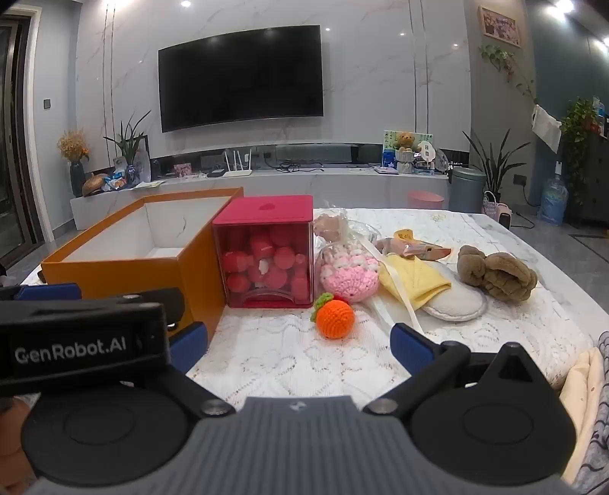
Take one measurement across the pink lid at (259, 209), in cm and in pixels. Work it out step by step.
Real size ~ 11.4 cm
Edge pixels: (221, 211), (312, 208)
Size in pixels = sqrt((312 - 221)**2 + (211 - 208)**2) = 91 px
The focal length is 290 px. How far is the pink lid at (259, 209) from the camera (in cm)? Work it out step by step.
Distance = focal length * real size / size in pixels = 290 * 11.4 / 91 = 36.3 cm
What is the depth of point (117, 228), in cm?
41.4
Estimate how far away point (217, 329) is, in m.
0.32
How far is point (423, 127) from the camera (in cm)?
182.8
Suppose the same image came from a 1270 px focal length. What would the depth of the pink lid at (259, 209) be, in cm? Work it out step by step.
Distance = focal length * real size / size in pixels = 1270 * 11.4 / 91 = 159.1 cm
